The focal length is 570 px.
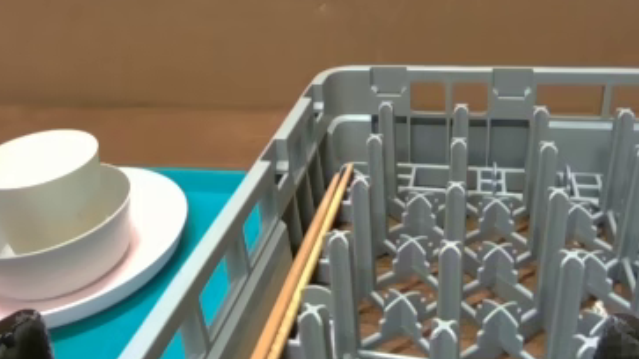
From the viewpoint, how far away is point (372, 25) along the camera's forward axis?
584 millimetres

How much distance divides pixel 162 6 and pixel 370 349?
463 mm

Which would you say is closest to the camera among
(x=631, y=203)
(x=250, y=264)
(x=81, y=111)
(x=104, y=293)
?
(x=250, y=264)

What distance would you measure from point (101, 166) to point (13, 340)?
32.8cm

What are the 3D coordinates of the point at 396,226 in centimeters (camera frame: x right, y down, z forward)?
(5.5, 3.3, 41.3)

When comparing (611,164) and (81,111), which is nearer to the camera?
(611,164)

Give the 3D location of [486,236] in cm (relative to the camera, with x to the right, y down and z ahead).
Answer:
(11.6, 3.9, 40.1)

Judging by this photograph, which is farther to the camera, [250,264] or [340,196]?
[340,196]

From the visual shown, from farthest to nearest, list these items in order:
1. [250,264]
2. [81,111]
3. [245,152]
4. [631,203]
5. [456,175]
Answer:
[81,111], [245,152], [456,175], [631,203], [250,264]

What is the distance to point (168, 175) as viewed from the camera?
1.669 feet

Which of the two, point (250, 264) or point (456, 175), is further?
point (456, 175)

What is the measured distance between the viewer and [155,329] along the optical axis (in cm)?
22.1

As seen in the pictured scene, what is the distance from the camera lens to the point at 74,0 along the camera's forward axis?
0.65 metres

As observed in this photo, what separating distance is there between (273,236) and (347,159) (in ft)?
0.51

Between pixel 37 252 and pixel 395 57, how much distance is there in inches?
15.39

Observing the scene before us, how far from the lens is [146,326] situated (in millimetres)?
224

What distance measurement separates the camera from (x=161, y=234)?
41.6 cm

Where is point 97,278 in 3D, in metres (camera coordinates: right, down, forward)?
(-0.148, 0.066, 0.387)

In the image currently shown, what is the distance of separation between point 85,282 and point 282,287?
0.14 m

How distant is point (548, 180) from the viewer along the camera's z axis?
13.75 inches

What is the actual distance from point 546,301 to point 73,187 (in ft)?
0.96

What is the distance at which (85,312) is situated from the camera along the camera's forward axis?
0.36 meters

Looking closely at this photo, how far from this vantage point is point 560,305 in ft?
0.87
